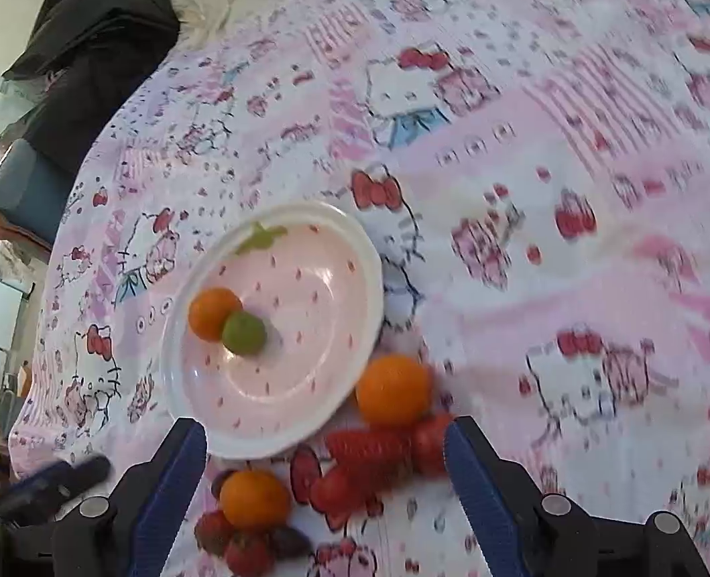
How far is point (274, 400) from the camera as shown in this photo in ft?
0.91

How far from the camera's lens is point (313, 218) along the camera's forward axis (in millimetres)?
314

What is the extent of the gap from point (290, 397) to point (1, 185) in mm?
589

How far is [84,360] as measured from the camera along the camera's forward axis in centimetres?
37.9

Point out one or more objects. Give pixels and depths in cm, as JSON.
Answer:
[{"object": "green fruit", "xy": [245, 332], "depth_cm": 29.1}, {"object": "dark grape", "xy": [291, 541], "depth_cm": 20.2}, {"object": "pink cartoon-print sheet", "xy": [609, 173], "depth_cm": 20.8}, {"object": "orange", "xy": [213, 312], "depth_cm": 29.8}]

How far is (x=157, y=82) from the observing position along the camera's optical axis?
63.7cm

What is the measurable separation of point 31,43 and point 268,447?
54.94 inches

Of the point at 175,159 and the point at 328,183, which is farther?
the point at 175,159

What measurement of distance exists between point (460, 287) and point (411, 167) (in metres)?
0.10

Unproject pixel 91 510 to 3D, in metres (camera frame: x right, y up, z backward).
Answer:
(-0.054, -0.045, -0.063)

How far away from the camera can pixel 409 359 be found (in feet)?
0.71

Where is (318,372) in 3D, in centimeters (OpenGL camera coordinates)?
(-2.5, -5.6, -27.4)

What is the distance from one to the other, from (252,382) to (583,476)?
23.1 cm

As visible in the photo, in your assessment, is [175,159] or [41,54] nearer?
[175,159]

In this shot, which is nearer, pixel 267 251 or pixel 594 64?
pixel 594 64

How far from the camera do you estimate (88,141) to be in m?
0.67

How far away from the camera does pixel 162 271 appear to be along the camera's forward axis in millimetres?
372

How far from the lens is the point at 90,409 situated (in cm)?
36.5
